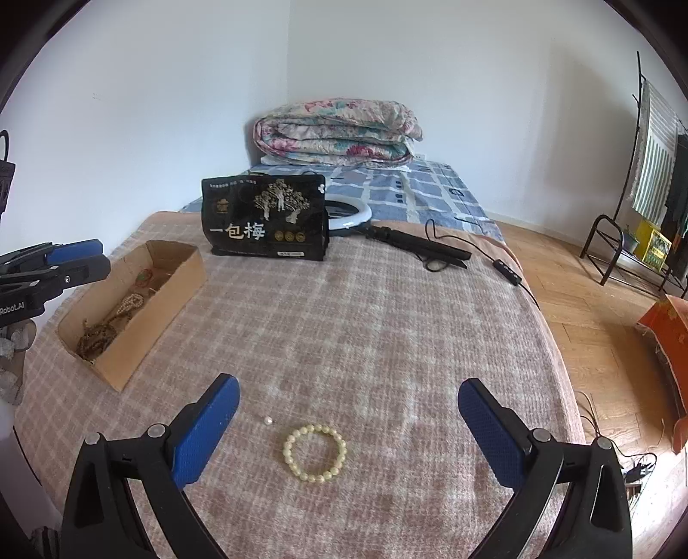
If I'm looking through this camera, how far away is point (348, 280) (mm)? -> 417 millimeters
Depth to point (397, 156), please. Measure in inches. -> 40.1 inches
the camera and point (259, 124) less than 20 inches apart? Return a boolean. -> False
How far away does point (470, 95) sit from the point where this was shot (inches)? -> 41.8 inches
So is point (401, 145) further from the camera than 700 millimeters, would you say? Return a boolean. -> True
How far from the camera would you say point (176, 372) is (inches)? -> 10.6 inches
